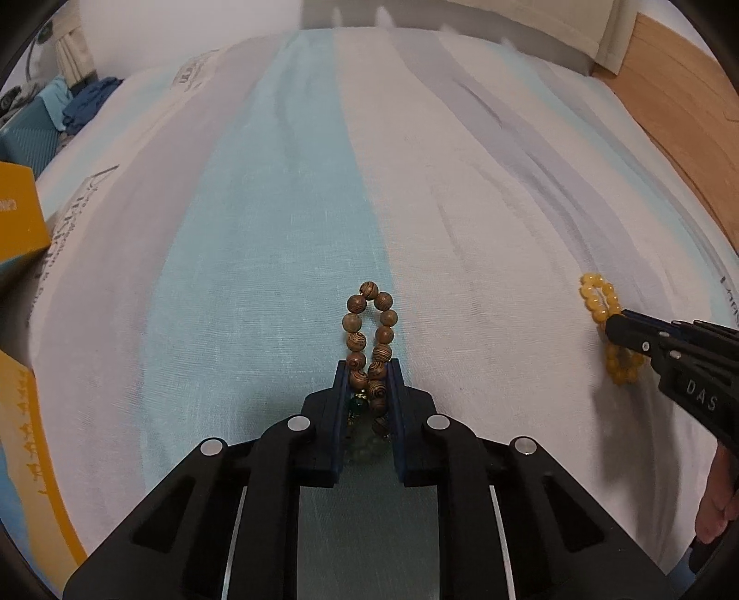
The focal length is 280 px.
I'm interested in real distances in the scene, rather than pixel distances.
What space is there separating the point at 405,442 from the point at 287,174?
0.674 feet

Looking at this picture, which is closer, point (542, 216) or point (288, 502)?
point (288, 502)

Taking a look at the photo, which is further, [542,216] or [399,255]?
[542,216]

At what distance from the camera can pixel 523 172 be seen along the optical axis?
22.7 cm

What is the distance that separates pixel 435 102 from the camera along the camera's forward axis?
30.8cm

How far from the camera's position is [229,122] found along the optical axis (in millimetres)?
267

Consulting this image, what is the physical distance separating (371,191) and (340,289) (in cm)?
8.7

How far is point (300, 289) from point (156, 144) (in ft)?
1.11

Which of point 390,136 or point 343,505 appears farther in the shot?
point 390,136

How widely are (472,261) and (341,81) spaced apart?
37.5 centimetres

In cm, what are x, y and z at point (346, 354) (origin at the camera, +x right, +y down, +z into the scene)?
(-1.0, 2.3, 12.9)

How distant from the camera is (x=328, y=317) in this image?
139 mm

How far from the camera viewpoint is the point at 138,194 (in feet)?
0.65

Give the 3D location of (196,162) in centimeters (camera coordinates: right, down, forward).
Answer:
(-16.9, -13.9, 21.8)

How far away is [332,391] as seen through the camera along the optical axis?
95 mm

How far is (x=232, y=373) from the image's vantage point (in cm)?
12.2

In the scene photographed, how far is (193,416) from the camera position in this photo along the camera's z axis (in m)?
0.11
